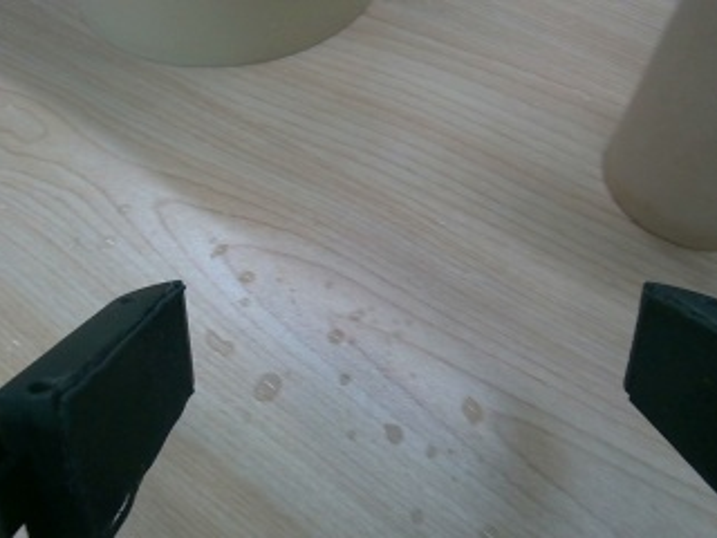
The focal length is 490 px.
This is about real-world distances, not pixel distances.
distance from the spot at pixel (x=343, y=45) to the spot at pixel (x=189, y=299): 118 millimetres
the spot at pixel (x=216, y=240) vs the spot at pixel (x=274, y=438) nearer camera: The spot at pixel (x=274, y=438)
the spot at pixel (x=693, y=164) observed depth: 124 millimetres
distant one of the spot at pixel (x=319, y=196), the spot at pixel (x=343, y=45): The spot at pixel (x=343, y=45)
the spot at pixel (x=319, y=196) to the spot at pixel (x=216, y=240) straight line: 35 millimetres
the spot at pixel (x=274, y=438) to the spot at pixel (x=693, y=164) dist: 128 millimetres
